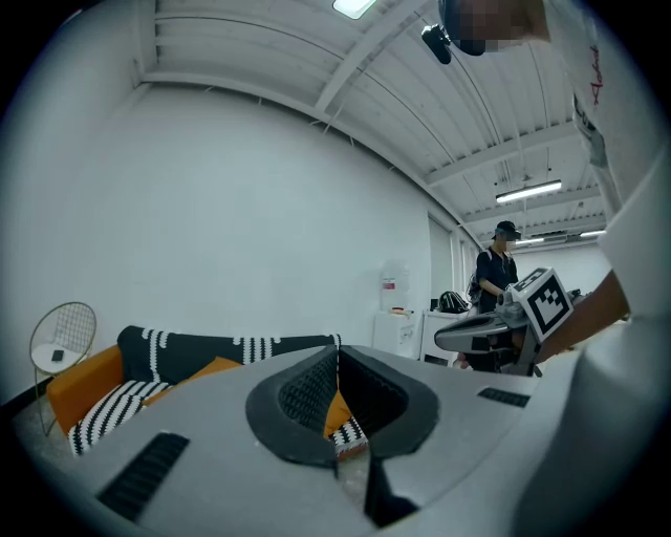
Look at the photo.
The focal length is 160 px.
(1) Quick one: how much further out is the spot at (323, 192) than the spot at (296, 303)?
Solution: 0.8 feet
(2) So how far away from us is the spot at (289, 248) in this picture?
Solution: 3.9 feet
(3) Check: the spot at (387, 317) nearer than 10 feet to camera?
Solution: Yes
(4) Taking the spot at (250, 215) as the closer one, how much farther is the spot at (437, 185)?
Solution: 4.0 feet
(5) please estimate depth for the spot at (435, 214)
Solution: 9.2 feet
